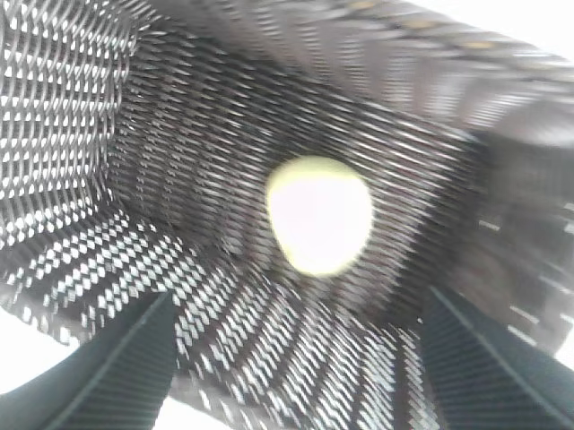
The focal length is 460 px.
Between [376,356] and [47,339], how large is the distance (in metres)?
0.172

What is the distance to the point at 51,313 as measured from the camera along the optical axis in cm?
22.1

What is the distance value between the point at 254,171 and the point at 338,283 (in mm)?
87

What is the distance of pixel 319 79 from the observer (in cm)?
25.6

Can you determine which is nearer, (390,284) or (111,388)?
(111,388)

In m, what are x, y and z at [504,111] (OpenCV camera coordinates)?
(0.087, -0.038, 0.188)

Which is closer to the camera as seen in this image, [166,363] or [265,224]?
[166,363]

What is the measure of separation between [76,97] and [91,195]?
6.4 cm

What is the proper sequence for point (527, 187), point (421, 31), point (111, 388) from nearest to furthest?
point (111, 388)
point (421, 31)
point (527, 187)

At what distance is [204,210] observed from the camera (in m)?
0.295

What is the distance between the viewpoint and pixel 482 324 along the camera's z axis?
0.096 m

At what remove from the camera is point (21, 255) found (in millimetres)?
241

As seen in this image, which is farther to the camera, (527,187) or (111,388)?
(527,187)

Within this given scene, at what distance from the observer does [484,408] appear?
0.289 ft

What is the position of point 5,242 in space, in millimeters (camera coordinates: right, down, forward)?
(-148, 19, 241)

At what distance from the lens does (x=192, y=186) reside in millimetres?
293

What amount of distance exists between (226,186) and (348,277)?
9.5cm

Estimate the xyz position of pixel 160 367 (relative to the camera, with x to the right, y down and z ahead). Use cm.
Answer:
(-3.1, 3.8, 10.9)

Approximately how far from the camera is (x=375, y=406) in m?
0.229

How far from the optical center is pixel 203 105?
0.926 ft

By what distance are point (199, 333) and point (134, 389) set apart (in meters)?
0.147

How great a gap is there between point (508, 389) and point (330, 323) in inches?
8.24

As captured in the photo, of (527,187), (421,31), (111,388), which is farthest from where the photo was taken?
(527,187)
